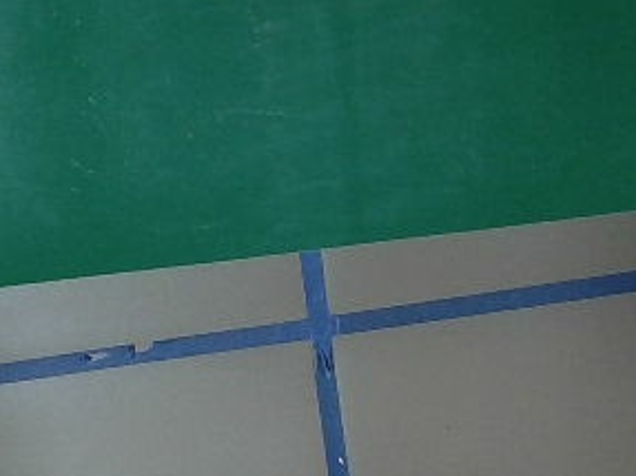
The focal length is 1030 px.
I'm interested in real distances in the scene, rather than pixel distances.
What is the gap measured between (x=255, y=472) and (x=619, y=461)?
0.175 m

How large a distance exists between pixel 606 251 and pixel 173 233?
0.209 meters

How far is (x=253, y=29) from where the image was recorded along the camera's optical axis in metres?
0.378

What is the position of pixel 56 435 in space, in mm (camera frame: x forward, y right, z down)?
(492, -125, 94)

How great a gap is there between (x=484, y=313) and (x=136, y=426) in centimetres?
17.3

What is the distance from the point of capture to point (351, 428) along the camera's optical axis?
1.646ft

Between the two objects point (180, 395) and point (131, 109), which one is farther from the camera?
point (180, 395)

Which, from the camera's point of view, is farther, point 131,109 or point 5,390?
point 5,390

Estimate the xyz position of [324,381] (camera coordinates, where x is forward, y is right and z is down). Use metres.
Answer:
(0.494, 0.003, 0.068)

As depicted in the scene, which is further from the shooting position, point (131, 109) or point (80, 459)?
point (80, 459)

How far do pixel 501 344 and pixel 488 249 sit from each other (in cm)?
4.7

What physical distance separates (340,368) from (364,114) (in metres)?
0.151

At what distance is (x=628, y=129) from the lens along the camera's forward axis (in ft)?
1.299

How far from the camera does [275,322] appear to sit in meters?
0.484

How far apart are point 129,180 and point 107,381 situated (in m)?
0.137

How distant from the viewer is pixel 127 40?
0.375 metres

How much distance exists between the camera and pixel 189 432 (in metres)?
0.496

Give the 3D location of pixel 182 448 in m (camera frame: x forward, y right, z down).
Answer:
(0.498, -0.065, 0.101)

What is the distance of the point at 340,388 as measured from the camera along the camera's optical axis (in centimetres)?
49.6

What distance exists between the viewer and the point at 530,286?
19.25 inches

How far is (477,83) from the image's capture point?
1.273ft
